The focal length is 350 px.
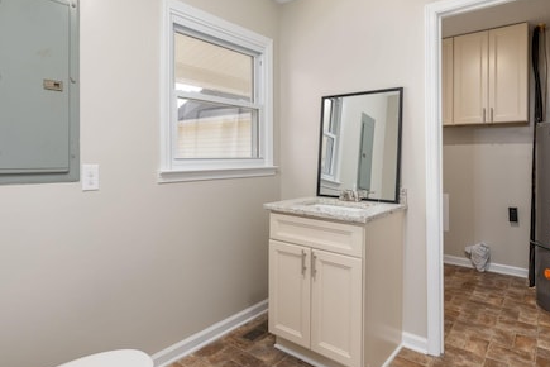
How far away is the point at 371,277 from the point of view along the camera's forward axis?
77.0 inches

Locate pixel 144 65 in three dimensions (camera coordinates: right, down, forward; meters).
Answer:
(-0.73, -0.66, 1.91)

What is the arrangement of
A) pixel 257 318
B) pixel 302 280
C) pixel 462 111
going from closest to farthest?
1. pixel 302 280
2. pixel 257 318
3. pixel 462 111

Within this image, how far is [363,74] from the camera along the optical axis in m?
2.45

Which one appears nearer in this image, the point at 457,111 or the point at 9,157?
the point at 9,157

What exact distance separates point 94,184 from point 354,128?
1.71 m

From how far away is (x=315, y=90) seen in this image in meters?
2.70

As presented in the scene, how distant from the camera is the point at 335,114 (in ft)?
8.48

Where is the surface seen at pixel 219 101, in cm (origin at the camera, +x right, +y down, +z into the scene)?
(-39, -58, 243)

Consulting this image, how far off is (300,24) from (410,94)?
1069mm

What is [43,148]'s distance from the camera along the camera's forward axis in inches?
60.1

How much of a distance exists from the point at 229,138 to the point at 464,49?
2.70 m

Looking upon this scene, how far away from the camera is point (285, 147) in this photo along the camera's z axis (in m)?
2.90

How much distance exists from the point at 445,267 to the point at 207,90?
322cm

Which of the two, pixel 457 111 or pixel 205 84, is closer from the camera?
pixel 205 84

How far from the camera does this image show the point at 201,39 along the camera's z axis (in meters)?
2.31

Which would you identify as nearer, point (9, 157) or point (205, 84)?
point (9, 157)

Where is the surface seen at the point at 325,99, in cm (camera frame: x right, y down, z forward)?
(38, -64, 263)

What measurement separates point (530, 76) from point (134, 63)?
365cm

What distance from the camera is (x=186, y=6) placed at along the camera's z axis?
6.85 ft

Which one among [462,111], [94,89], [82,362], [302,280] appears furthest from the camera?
[462,111]

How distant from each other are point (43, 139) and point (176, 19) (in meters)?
1.06

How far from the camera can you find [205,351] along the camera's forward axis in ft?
7.48
